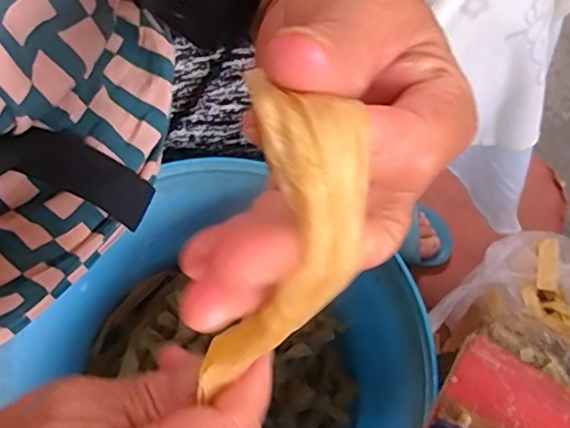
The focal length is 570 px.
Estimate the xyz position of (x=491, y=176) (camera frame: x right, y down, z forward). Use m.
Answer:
(0.180, -0.033, 0.496)

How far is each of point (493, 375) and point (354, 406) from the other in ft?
1.075

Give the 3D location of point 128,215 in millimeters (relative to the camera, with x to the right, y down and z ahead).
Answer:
(-95, 1, 346)

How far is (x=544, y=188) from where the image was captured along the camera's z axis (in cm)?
81.0

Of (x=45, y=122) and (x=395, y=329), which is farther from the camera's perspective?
(x=395, y=329)

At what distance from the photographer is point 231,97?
41.4 centimetres

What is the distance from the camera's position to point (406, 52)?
0.561 ft

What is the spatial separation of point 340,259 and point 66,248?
23.8 centimetres

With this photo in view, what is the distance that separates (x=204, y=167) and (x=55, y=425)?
260mm

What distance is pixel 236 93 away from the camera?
412 mm

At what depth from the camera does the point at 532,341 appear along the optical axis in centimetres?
31.5

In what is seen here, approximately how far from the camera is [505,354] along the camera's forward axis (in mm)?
302

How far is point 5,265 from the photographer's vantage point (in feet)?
1.035

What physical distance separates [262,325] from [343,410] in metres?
0.487

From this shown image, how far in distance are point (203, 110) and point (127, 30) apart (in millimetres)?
78

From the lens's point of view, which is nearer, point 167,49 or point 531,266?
point 167,49

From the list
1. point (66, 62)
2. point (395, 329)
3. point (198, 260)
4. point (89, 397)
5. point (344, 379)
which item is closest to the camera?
point (198, 260)

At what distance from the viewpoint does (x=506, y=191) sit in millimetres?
500

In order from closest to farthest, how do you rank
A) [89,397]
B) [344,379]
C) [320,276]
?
[320,276], [89,397], [344,379]

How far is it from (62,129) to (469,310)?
55.0 cm

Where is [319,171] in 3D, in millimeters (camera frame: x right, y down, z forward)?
(8, -10, 130)

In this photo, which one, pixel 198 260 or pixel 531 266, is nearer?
pixel 198 260

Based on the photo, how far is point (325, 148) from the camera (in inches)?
5.19
